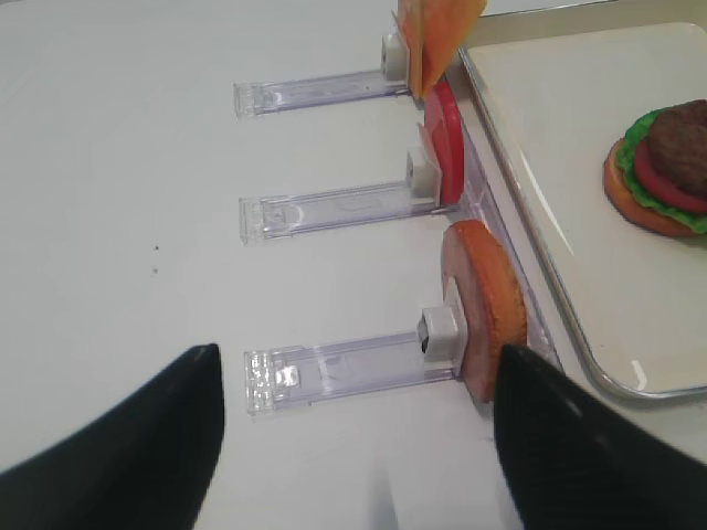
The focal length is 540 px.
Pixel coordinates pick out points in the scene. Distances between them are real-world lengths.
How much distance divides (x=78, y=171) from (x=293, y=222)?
0.615 feet

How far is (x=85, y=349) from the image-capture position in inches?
13.61

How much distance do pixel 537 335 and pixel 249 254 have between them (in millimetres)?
200

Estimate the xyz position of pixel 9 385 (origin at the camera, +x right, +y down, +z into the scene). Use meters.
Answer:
(-0.211, 0.089, 0.333)

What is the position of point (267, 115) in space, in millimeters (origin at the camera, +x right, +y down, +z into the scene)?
(-76, -109, 472)

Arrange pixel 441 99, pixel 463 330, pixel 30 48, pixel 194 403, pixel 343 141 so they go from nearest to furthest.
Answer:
pixel 194 403, pixel 463 330, pixel 441 99, pixel 343 141, pixel 30 48

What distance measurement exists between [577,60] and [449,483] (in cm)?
38.5

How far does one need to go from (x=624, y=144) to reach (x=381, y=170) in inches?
7.05

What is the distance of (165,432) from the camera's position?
9.4 cm

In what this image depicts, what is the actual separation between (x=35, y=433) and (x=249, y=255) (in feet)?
0.54

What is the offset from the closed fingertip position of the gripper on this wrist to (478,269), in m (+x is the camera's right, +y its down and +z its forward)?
(0.058, -0.014, 0.137)

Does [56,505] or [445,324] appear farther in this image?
[445,324]

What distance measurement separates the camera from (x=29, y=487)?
2.62 inches

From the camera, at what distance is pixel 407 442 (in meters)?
0.30

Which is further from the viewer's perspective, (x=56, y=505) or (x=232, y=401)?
(x=232, y=401)

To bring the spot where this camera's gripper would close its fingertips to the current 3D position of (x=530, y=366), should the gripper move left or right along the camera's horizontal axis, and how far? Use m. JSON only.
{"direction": "right", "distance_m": 0.033}

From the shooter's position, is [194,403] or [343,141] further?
[343,141]

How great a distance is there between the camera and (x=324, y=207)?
0.41 meters

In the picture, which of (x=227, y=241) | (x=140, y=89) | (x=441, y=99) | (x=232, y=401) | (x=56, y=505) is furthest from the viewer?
(x=140, y=89)

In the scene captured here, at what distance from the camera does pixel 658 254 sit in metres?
0.37

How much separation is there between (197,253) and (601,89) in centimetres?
36.0

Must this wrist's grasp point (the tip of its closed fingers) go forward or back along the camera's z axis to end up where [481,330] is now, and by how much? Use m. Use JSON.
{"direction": "forward", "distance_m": 0.143}

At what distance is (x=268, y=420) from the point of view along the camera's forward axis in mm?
313

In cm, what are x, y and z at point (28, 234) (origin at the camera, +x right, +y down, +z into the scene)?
(-24.2, -0.4, 40.5)

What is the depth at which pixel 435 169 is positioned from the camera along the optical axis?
1.204 ft

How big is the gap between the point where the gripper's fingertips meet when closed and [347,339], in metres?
0.22

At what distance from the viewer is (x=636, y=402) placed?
1.028 feet
